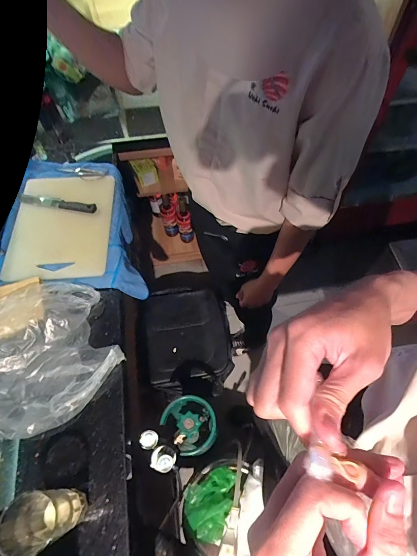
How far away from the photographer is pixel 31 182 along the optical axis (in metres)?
0.930

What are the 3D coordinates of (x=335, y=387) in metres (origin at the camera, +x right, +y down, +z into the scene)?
(0.083, 0.071, 0.186)

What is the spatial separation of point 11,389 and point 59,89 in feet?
3.656

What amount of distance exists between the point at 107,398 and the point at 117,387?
1.15 inches

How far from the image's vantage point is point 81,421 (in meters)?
0.617

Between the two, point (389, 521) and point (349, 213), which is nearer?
point (389, 521)

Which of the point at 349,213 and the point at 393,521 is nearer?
the point at 393,521

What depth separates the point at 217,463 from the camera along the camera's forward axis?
30.62 inches

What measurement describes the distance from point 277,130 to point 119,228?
1.762 feet

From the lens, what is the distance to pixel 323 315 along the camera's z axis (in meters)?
0.193

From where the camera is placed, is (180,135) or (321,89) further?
(180,135)

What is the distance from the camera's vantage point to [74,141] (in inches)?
48.54

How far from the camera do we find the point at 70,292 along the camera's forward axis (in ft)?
2.355

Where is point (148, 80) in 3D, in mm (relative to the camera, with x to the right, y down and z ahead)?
(-120, -404, 670)

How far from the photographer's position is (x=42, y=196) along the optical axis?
3.006 ft

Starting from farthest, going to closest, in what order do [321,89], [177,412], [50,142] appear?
[50,142] > [177,412] > [321,89]

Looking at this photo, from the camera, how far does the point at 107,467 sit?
57.4 cm

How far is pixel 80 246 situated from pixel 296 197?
21.95 inches

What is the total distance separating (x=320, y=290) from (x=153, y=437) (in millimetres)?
1152

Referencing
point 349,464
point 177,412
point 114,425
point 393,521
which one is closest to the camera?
point 393,521

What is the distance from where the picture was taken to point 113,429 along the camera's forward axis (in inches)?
24.15

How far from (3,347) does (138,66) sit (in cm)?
63.0

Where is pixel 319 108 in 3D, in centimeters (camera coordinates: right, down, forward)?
(15.9, -23.9, 43.8)
